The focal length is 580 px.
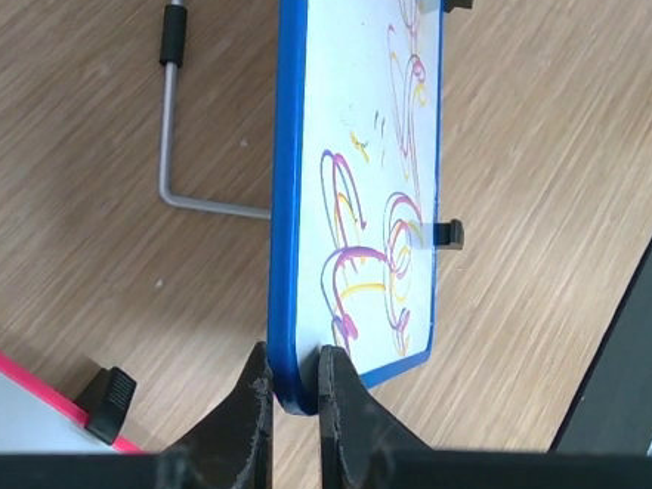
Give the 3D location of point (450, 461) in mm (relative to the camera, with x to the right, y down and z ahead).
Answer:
(7, 13, 34)

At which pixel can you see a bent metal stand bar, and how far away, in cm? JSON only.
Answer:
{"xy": [167, 129], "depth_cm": 27.0}

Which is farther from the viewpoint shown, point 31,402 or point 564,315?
point 564,315

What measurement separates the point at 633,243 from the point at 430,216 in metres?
0.30

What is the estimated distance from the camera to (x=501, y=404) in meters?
0.39

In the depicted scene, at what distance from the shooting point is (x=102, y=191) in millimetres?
253

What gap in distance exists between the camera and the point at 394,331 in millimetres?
214

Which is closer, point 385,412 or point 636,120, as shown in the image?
point 385,412

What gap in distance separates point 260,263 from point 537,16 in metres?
0.28

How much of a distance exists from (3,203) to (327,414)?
19.3 cm

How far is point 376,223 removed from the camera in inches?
7.42

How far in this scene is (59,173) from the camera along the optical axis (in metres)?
0.24

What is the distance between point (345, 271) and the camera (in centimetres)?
16.1

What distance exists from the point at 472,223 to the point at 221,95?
0.18 metres

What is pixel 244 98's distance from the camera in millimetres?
294

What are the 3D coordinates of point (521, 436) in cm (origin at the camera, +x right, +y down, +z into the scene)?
(13.7, 13.5, 40.1)

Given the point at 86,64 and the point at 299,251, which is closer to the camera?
the point at 299,251

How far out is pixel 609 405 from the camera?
0.46 m
